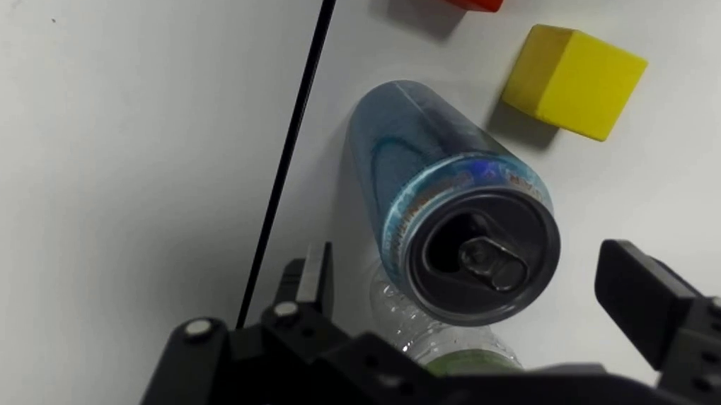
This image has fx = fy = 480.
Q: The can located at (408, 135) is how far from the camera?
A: 7.9 in or so.
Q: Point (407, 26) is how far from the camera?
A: 11.4 in or so.
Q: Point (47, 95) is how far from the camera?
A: 11.2 in or so.
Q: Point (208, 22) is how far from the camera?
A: 11.0 in or so.
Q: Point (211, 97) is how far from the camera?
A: 11.6 in or so.
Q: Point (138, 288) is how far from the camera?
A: 13.5 in or so.
